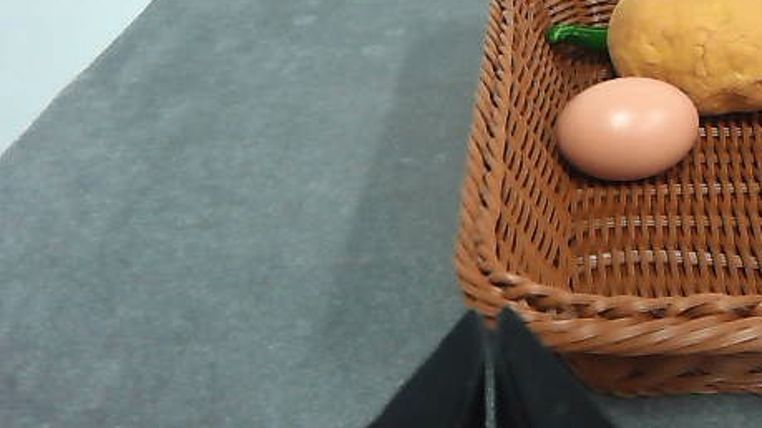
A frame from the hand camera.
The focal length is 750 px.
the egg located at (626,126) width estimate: 5.9 centimetres
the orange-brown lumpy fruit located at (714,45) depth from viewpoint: 32.6 centimetres
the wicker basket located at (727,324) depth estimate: 19.2 centimetres
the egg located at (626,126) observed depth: 30.3 centimetres
